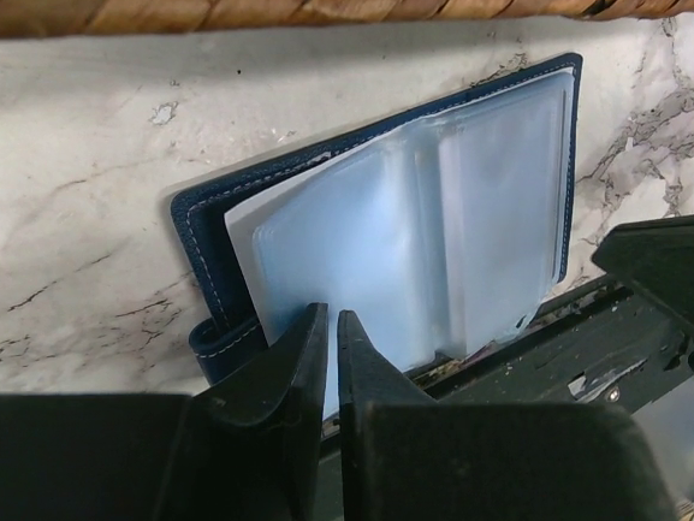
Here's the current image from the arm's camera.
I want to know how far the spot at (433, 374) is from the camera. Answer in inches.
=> 9.0 inches
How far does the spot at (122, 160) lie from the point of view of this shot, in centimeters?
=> 11.2 centimeters
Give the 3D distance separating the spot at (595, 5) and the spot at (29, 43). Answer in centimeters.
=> 10.5 centimeters
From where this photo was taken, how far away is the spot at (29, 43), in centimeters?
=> 9.5 centimeters
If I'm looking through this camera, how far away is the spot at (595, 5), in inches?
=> 2.6 inches
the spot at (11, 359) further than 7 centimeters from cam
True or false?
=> True
